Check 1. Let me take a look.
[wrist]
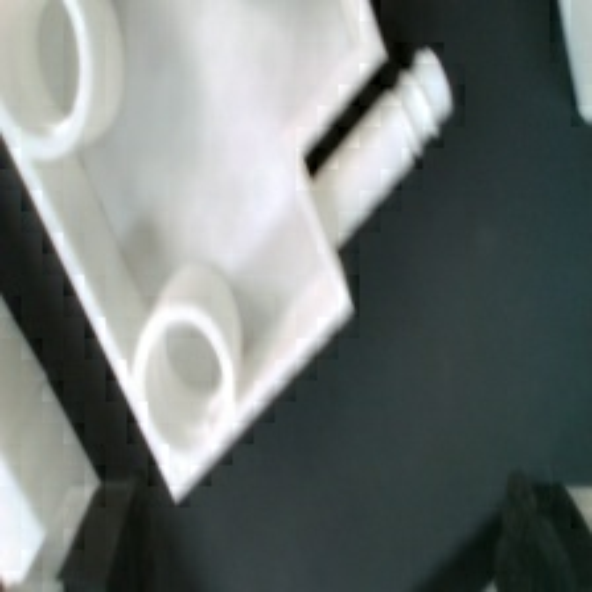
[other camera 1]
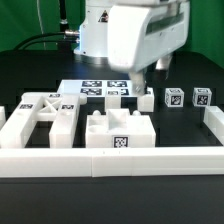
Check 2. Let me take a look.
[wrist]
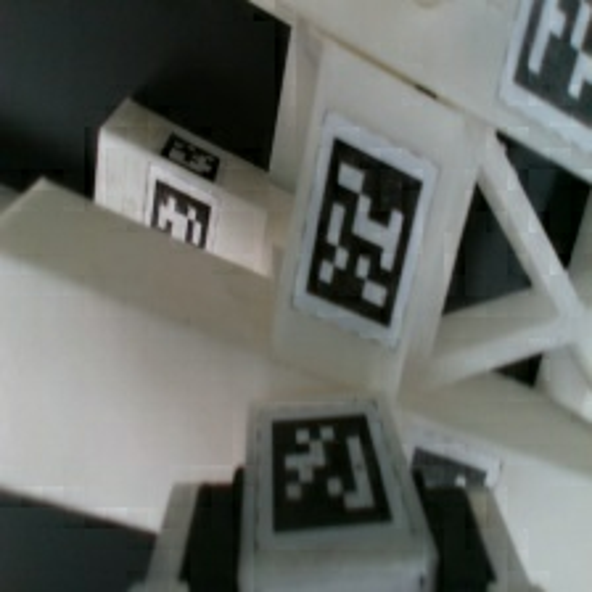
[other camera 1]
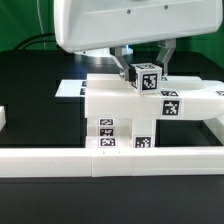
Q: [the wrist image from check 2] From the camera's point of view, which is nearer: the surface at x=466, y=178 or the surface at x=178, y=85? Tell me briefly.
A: That would be the surface at x=466, y=178.
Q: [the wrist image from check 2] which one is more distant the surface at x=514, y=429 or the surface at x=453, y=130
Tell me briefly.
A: That would be the surface at x=514, y=429.
